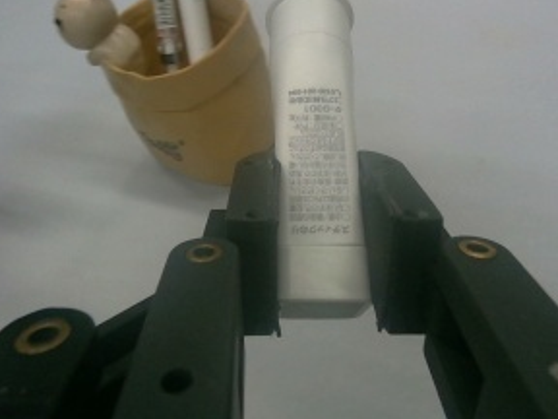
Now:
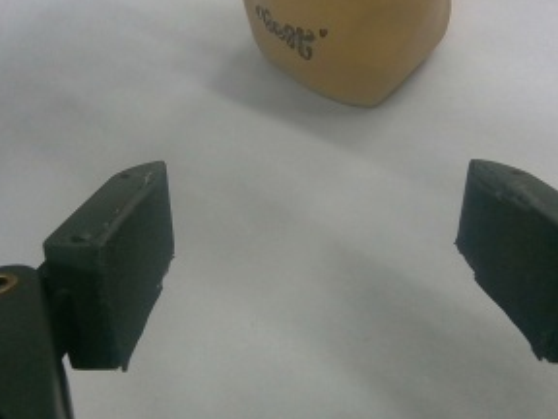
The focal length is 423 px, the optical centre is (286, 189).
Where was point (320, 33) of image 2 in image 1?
[180, 143]
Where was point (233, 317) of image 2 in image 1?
hidden
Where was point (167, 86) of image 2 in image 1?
[89, 197]
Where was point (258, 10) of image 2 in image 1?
[140, 134]
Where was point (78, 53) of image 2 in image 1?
[18, 183]
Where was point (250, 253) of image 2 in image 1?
hidden
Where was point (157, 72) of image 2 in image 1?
[81, 187]
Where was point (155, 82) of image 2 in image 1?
[80, 195]
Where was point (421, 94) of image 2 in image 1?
hidden
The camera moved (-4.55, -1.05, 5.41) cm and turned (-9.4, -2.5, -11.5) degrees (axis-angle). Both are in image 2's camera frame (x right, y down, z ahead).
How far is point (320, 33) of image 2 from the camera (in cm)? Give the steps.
Match in image 1: (180, 143)
Lens distortion: small
Without the rotation = (180, 143) rotated by (9.4, 2.5, 11.5) degrees = (215, 53)
Shift in x = 215 - 320 = -105 px
Pixels from centre = 215 - 286 = -71 px
Depth = (focal length · move right - pixels from centre · move ahead) / shift = (423 · (-4.55) - (-71) · 5.41) / (-105) = (-1924.65 - (-384.11)) / (-105) = -1540.54 / (-105) = 14.7 cm
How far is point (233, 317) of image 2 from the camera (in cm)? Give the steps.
Match in image 1: hidden, so can't triangulate
Depth ≈ 14.0 cm
